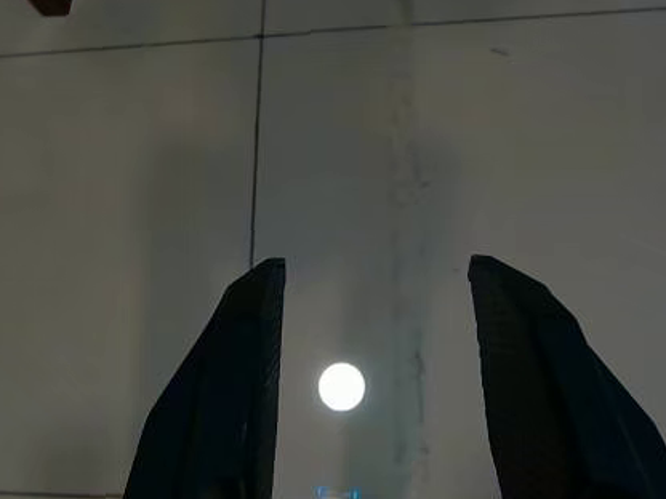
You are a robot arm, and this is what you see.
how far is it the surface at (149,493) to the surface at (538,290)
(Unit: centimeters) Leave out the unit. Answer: 5.9
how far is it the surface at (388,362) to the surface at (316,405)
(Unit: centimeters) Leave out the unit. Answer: 8.5
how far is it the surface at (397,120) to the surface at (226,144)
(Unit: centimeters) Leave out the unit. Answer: 20.8
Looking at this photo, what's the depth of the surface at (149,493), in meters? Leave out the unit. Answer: 0.069
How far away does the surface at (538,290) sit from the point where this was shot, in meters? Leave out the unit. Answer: 0.095
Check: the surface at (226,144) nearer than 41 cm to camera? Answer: No
